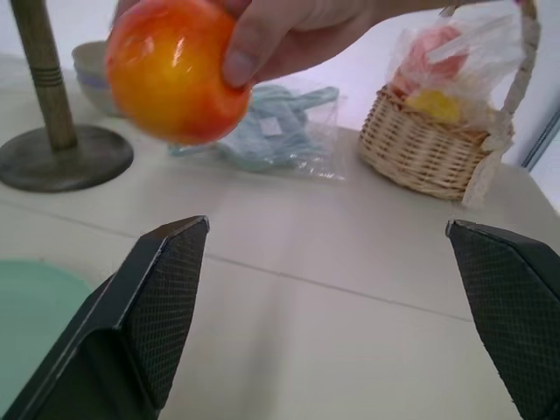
The range from the camera to point (492, 250) is 8.1 centimeters.
The estimated depth of point (501, 330) from the camera is 7.7 centimeters.
In this image, the depth of point (358, 156) is roughly 56.2 centimeters.
The range from the camera to point (396, 72) is 50.2 centimeters.
